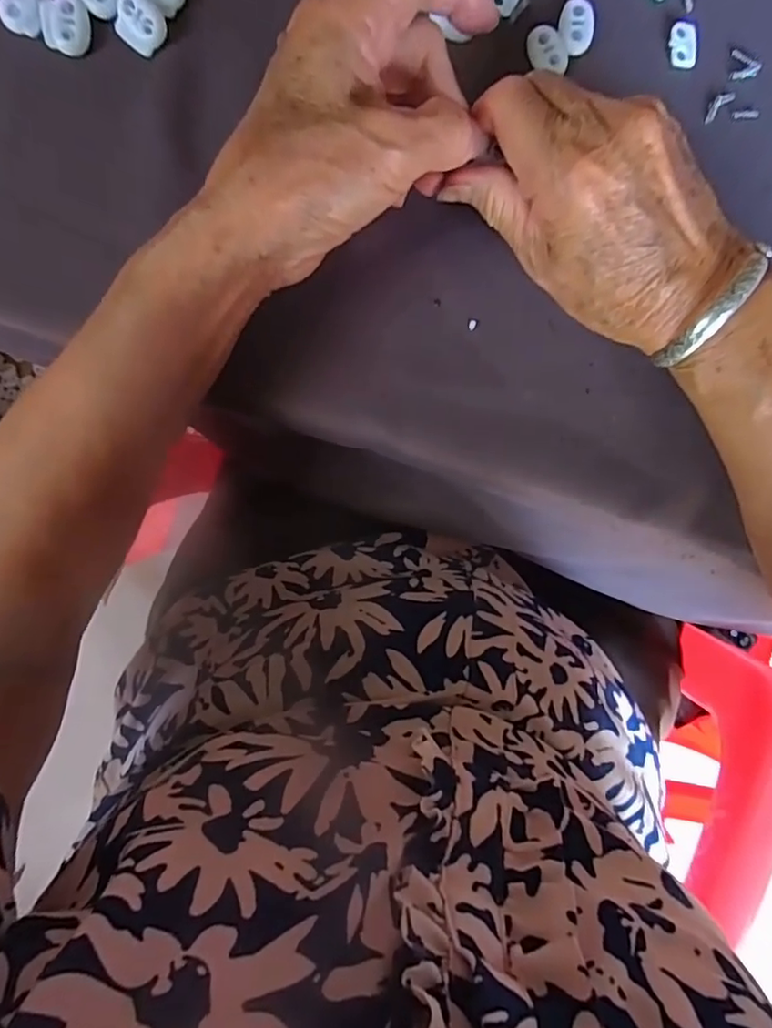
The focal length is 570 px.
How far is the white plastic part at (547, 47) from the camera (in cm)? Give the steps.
Endpoints: (547, 25), (547, 70)
Actual size ≈ 2.1 cm
Size in pixels = 70 - 25 = 45 px
Distance from the camera = focal length * actual size / size in pixels = 570 * 2.1 / 45 = 26.6 cm
